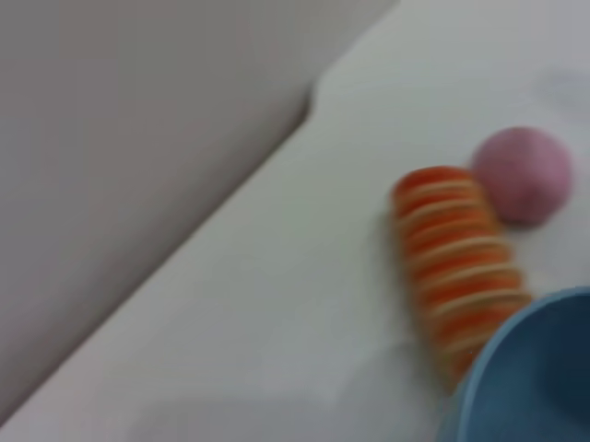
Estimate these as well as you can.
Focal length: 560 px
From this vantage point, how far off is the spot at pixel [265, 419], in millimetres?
313 millimetres
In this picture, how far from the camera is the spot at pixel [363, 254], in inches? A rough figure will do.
15 inches
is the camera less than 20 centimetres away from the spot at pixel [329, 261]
no
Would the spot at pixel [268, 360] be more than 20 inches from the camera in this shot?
no
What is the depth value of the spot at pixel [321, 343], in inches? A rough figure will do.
13 inches
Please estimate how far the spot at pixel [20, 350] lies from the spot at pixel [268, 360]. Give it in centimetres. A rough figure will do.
15 centimetres
